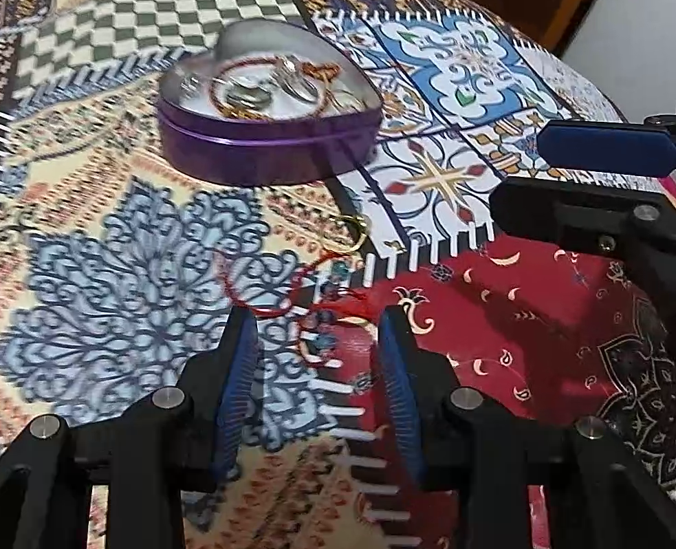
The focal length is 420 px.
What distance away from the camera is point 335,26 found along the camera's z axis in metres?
0.262

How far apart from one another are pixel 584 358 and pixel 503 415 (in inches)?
3.46

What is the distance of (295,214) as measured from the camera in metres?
0.176

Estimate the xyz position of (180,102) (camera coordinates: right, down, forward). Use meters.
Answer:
(-0.069, -0.074, 0.165)

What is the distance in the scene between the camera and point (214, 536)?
0.112 meters

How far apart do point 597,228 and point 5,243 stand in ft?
0.697

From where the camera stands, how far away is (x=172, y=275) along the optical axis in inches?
6.13

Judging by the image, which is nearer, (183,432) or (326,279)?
(183,432)

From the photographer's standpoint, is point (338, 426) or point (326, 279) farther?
point (326, 279)

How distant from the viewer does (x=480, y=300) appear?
161mm

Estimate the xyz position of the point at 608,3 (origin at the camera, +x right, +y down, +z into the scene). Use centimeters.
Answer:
(78.0, -71.6, 82.0)

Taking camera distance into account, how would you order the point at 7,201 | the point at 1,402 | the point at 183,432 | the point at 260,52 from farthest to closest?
the point at 260,52, the point at 7,201, the point at 1,402, the point at 183,432

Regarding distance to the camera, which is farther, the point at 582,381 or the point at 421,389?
the point at 582,381

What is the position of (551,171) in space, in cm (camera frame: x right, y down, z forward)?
(11.3, -5.0, 19.7)

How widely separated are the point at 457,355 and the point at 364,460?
5.1 cm

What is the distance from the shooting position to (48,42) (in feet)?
0.652

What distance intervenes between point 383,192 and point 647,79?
1134 mm

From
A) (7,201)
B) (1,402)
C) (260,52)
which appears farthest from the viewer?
(260,52)

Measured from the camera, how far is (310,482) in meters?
0.123

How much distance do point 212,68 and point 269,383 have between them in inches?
5.75

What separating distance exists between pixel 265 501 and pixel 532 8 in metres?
2.113

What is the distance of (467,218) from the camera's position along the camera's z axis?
0.184 m

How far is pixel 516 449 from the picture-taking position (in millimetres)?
68
